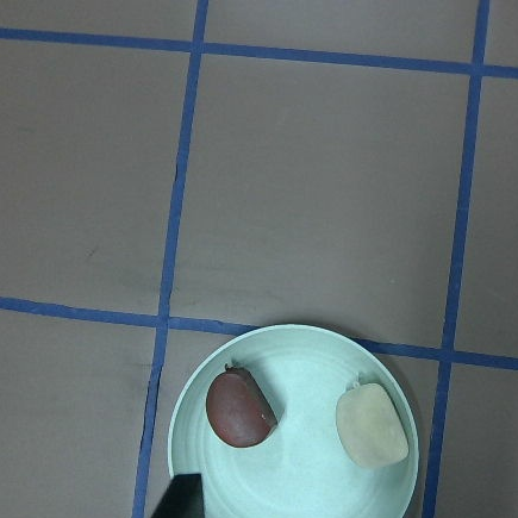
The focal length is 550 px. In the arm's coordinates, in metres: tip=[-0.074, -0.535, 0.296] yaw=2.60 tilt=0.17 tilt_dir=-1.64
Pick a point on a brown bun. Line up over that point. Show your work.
Brown bun: pixel (238, 407)
Going straight down, the gripper lands at: (369, 375)
Error right in the image: about -0.103 m
Error up in the image: about -0.023 m
Image right, in the arm's axes = (cos(yaw), sin(yaw)) = (cos(2.60), sin(2.60)) = (-0.857, 0.516)
Image up, in the arm's axes = (-sin(yaw), cos(yaw)) = (-0.516, -0.857)
Move = error right * image right + error up * image up = -0.103 * (-0.857, 0.516) + (-0.023) * (-0.516, -0.857) = (0.100, -0.033) m
Goal = tip + move = (-0.074, -0.535) + (0.100, -0.033) = (0.026, -0.568) m
Length of the move = sqrt(0.100^2 + (-0.033)^2) = 0.105 m
Lined up before moving (within 0.02 m)? 0.105 >= 0.02, so no
